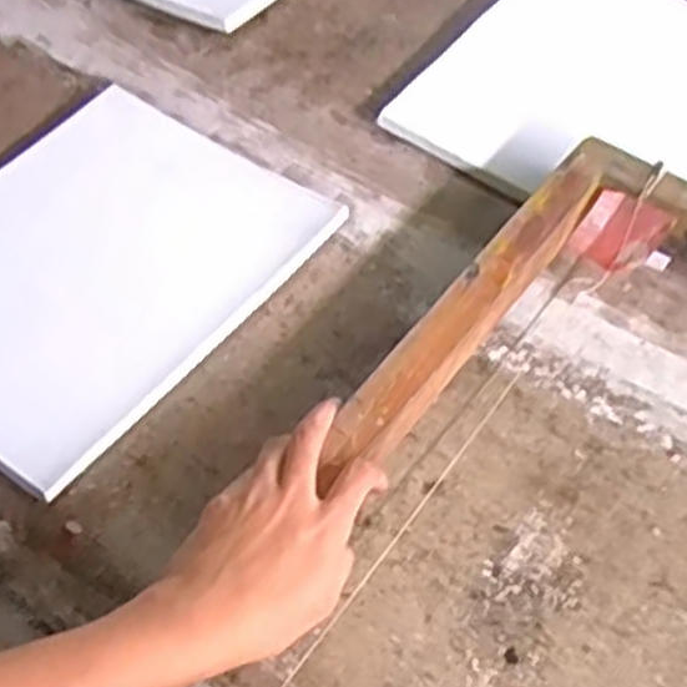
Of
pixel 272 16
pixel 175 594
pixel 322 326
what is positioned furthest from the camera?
pixel 272 16

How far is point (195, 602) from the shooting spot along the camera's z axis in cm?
39.8

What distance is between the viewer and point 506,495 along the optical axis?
0.532 meters

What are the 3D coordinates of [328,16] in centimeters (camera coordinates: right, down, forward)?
(-1.3, -26.5, 79.7)

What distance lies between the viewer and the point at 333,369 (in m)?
0.582

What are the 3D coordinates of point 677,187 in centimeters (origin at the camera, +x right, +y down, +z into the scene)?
(21.3, -9.8, 61.9)

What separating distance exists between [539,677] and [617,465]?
14.0 centimetres

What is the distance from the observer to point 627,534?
1.705 feet

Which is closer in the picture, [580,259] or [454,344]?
[454,344]

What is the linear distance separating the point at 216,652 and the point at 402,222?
0.354 meters

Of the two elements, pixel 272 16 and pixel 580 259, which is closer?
pixel 580 259

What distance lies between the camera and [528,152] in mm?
689

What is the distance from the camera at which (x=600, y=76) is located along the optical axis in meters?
0.751

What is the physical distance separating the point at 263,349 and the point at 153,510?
0.126m

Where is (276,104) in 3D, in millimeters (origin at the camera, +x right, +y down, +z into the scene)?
(-52, -180, 732)

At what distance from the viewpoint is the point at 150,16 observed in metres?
0.788

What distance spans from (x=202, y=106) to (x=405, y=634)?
1.426 ft

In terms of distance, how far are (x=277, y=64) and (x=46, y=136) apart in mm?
192

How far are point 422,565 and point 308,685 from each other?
90 millimetres

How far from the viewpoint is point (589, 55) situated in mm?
762

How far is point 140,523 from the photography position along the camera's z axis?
1.673ft

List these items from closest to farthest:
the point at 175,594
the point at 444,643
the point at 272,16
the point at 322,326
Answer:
the point at 175,594 < the point at 444,643 < the point at 322,326 < the point at 272,16

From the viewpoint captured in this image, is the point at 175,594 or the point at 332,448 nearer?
the point at 175,594
